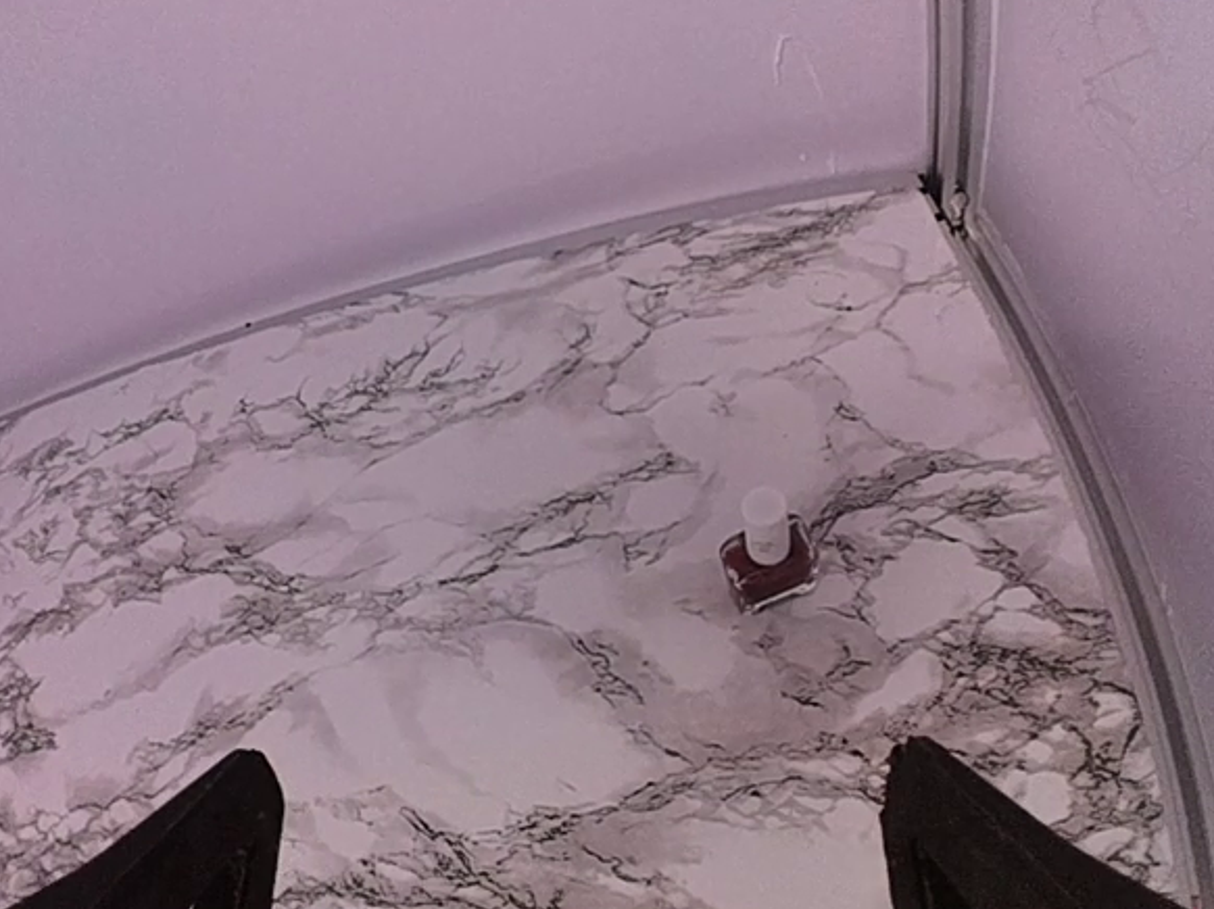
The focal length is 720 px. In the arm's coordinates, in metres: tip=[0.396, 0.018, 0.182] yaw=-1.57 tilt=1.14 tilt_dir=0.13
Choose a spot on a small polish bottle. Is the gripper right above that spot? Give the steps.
Small polish bottle: at (768, 557)
Where the gripper would land: (710, 863)
Gap right in the picture ≈ 0.035 m
Gap up in the picture ≈ 0.103 m
Picture right, in the arm's axes = (cos(yaw), sin(yaw)) = (cos(-1.57), sin(-1.57)) = (0.001, -1.000)
Picture up, in the arm's axes = (-sin(yaw), cos(yaw)) = (1.000, 0.001)
Move = gap right * picture right + gap up * picture up = 0.035 * (0.001, -1.000) + 0.103 * (1.000, 0.001) = (0.103, -0.035) m
Target = tip + move = (0.396, 0.018) + (0.103, -0.035) = (0.499, -0.017) m
Distance to move = sqrt(0.103^2 + (-0.035)^2) = 0.109 m
Lined up (within 0.02 m)? 0.109 >= 0.02, so no
